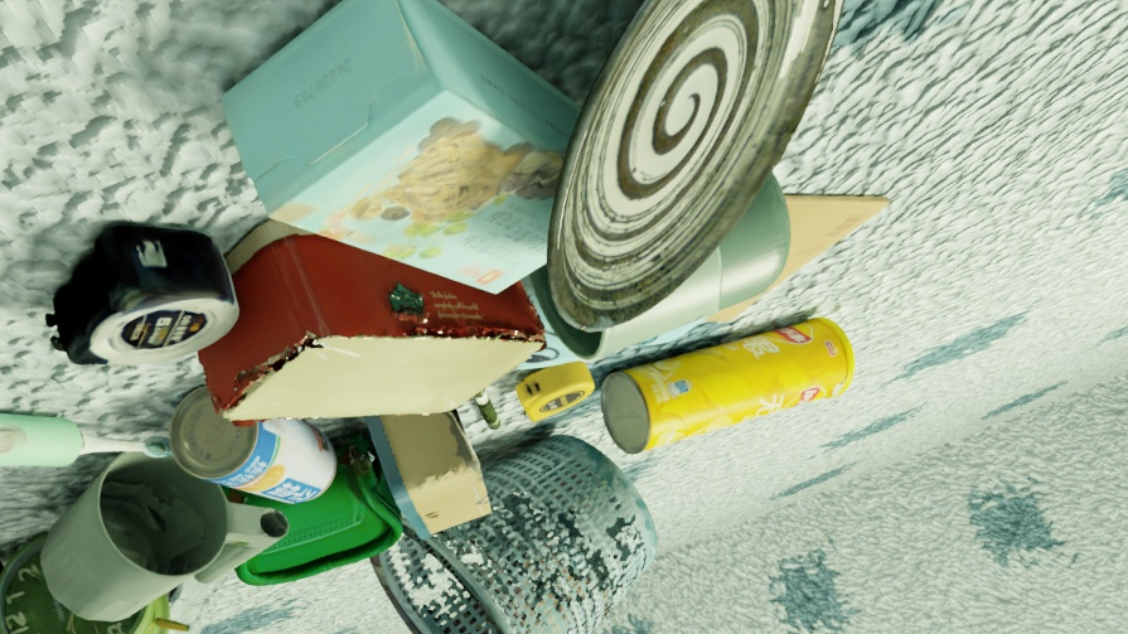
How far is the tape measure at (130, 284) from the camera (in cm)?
47.4
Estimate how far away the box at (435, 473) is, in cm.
77.2
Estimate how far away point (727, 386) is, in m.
0.928
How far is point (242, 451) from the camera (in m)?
0.660
